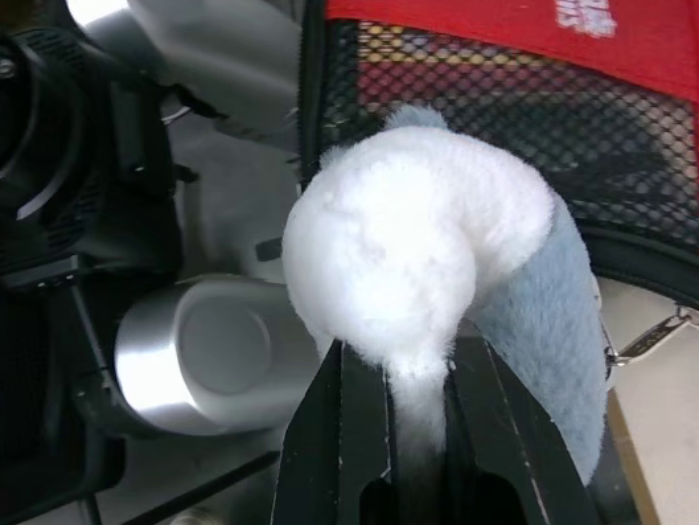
When point <393, 500> and point <216, 45> are compared by camera distance, the farther is point <216, 45>.
The image puts point <523, 73> at a depth of 172 millimetres.
The estimated depth of point <110, 221> from the camera is 249 millimetres.
The distance from the camera to point <480, 94> is 169 millimetres.
As far as I can tell, point <613, 177> is 167 millimetres from the camera.
The depth of point <17, 97> is 203 millimetres.
